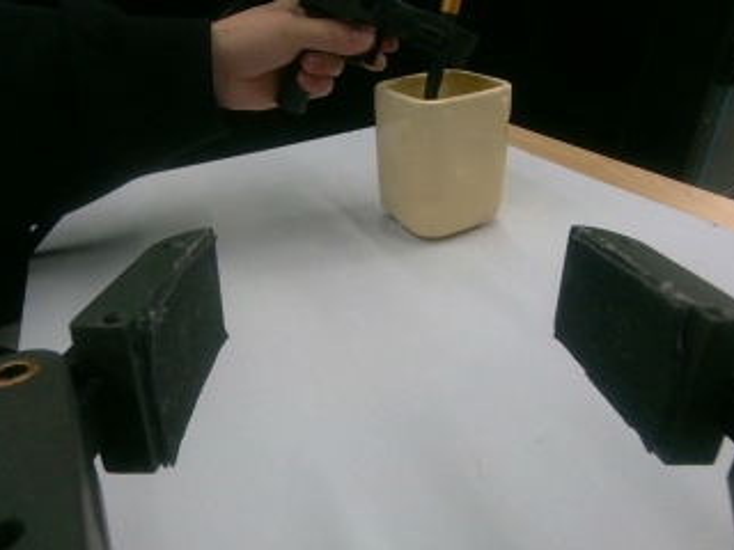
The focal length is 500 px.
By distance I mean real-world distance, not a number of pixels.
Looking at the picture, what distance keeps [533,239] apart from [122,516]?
327 mm

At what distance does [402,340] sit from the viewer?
0.302 m

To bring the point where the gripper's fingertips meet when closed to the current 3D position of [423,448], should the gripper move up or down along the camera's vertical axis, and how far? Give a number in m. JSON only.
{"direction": "down", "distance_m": 0.075}

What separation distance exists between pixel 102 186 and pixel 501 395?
33.2 centimetres

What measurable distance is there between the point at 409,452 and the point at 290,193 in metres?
0.328

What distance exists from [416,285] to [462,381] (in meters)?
0.096

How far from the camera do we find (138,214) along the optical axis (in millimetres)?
481

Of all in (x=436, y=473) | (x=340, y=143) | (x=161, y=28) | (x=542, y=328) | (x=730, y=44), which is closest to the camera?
(x=436, y=473)

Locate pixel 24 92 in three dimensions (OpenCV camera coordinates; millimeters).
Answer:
(-231, -123, 328)

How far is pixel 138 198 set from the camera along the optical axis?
0.514 meters

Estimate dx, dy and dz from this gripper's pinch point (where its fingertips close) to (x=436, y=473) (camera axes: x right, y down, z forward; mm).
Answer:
(25, 82, 111)

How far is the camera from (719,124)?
4.944 feet

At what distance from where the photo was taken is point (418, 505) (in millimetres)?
211

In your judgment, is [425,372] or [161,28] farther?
[161,28]

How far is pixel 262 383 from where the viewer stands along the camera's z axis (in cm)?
27.8

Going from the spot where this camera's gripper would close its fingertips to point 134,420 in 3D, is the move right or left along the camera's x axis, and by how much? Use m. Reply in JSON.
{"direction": "left", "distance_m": 0.041}

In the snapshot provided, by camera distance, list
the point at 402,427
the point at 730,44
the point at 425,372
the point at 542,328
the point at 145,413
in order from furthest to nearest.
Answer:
the point at 730,44, the point at 542,328, the point at 425,372, the point at 402,427, the point at 145,413

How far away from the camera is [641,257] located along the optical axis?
8.7 centimetres

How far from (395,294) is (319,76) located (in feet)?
0.587

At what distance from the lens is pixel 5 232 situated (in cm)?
37.6

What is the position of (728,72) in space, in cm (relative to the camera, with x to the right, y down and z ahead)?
(98.5, -55.4, 137.4)

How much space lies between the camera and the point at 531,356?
0.933 feet

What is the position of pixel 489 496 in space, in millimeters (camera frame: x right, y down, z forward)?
(52, 94, 213)

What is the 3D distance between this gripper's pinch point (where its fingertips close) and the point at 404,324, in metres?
0.205

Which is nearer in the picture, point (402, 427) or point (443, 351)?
point (402, 427)

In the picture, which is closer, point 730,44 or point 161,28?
point 161,28

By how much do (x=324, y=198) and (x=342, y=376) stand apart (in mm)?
245
